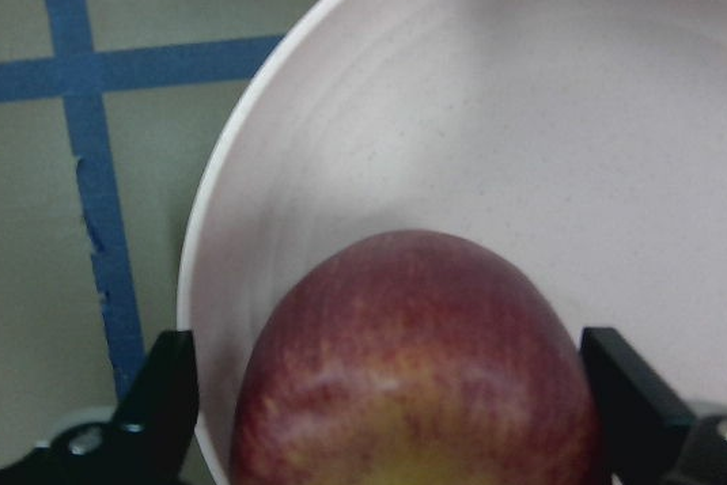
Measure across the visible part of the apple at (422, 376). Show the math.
Real span ≈ 6.6 cm
Edge pixels: (245, 376), (584, 376)
Apparent span = 584 - 245 = 339 px
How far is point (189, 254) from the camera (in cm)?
13.6
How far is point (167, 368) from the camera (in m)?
0.12
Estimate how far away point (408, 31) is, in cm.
14.5
